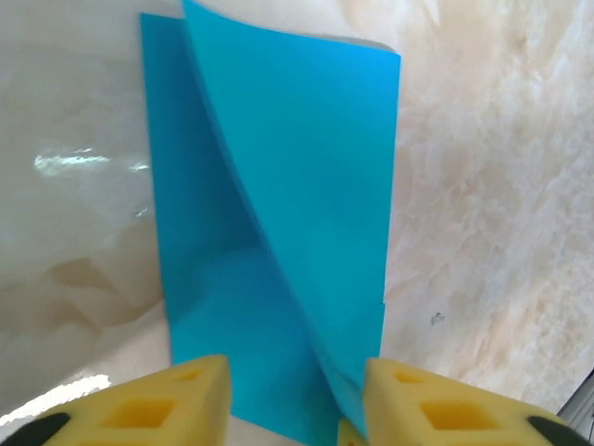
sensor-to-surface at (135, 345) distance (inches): 4
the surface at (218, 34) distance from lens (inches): 4
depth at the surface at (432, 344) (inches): 8
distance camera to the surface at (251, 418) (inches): 5
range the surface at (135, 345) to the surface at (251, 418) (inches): 2
